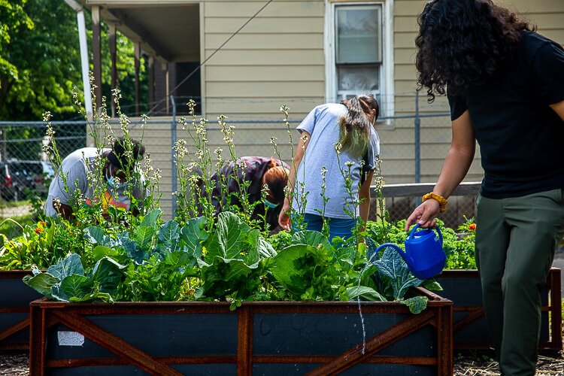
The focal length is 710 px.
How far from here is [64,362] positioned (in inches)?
96.2

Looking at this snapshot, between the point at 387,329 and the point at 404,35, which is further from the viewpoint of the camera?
the point at 404,35

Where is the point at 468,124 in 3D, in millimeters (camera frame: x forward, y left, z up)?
(3217, -850, 289)

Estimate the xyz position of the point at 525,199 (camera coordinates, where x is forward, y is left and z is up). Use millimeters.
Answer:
(2904, -999, -48)

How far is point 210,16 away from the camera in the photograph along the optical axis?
983 centimetres

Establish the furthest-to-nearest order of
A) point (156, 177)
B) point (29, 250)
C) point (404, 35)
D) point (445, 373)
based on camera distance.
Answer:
point (404, 35) > point (29, 250) > point (156, 177) > point (445, 373)

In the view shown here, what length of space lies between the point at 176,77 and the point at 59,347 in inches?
797

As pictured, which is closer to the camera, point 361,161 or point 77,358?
point 77,358

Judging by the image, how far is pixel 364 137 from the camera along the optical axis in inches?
172

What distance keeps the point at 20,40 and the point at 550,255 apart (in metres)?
21.1

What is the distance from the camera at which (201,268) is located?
8.52 ft

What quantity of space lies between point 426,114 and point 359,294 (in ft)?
23.7

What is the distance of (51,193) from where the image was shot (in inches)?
210

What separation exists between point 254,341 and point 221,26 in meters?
7.91

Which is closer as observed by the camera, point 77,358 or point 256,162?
point 77,358

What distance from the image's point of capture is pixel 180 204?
11.2ft

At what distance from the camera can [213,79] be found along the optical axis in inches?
384

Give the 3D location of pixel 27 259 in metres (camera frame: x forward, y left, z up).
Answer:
(4.11, 1.48, -0.41)

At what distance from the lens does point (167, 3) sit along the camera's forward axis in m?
10.0

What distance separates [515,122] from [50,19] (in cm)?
2127

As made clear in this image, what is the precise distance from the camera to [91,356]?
2457mm

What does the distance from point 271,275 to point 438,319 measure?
66cm

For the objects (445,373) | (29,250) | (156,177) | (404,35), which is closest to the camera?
(445,373)
